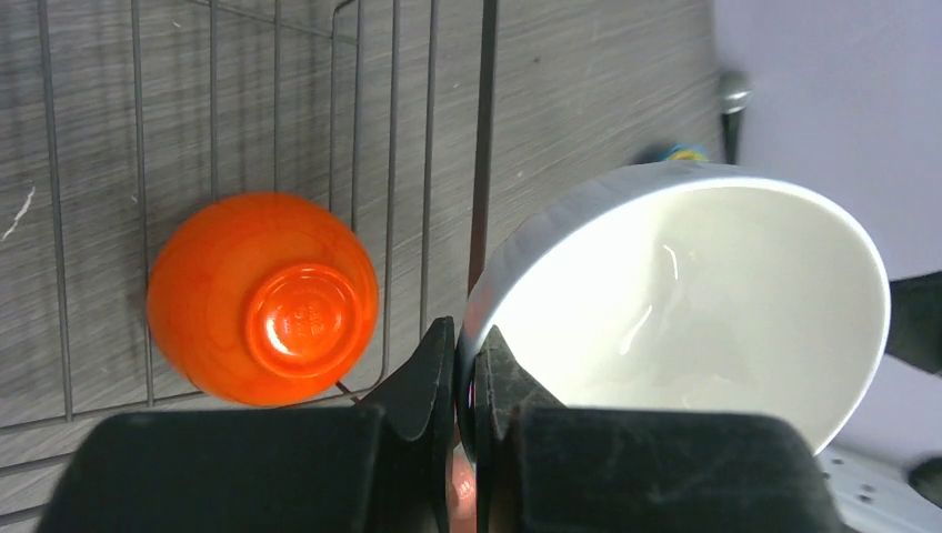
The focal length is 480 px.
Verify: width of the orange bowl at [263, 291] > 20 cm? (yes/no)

no

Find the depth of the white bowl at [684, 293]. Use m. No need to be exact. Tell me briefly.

The white bowl at [684, 293] is at a depth of 0.17 m.

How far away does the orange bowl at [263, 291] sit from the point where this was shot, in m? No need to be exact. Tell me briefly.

The estimated depth of the orange bowl at [263, 291] from the camera is 0.20 m.

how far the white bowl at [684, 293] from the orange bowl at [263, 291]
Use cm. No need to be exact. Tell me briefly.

Going straight from the white bowl at [684, 293] to the orange bowl at [263, 291] covers 17 cm.

